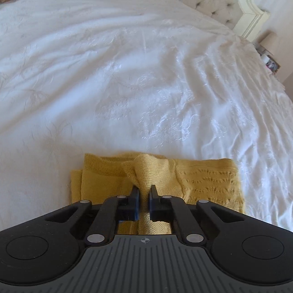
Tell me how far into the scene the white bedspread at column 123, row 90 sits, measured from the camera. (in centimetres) 26.7cm
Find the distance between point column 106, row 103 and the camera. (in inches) 9.4in
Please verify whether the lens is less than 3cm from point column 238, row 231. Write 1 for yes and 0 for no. 0
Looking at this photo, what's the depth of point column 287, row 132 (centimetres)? 47.3cm
